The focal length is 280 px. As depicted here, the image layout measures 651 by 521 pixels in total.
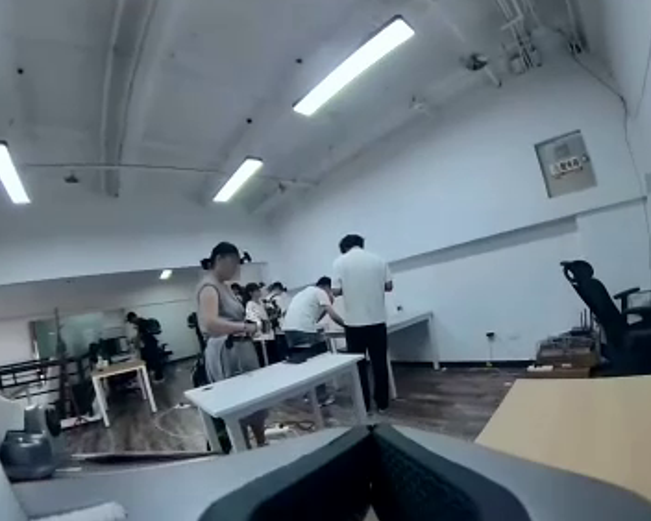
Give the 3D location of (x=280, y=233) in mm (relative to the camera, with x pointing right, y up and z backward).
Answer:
(-824, 488, -5162)

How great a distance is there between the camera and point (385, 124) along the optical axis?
2981 mm

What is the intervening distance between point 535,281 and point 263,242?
431.7 cm

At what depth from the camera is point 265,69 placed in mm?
2393

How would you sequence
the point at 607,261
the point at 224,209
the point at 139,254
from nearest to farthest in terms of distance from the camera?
the point at 607,261
the point at 139,254
the point at 224,209

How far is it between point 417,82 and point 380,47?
1.065 m

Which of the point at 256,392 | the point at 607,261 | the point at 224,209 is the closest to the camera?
the point at 256,392

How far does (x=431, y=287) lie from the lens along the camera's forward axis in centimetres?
298.3

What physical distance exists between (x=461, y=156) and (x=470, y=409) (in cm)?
237.1

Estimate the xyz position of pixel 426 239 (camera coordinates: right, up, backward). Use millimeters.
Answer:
(1092, 249, -2945)

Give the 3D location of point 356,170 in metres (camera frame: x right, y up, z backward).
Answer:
(0.379, 1.189, -3.651)

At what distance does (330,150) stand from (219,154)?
4.766 feet

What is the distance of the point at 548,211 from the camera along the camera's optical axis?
196.0 cm

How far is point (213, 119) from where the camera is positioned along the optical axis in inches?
117.20

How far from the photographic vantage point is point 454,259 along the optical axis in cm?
276.4

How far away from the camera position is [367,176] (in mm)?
3513

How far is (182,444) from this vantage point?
88.97 inches

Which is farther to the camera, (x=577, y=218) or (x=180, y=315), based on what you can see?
(x=180, y=315)

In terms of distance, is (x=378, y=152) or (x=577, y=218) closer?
(x=577, y=218)

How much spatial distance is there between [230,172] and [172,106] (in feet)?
3.963

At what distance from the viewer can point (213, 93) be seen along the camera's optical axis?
2.604m

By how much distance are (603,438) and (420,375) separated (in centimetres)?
273.2

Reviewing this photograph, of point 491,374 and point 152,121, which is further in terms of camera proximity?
point 152,121
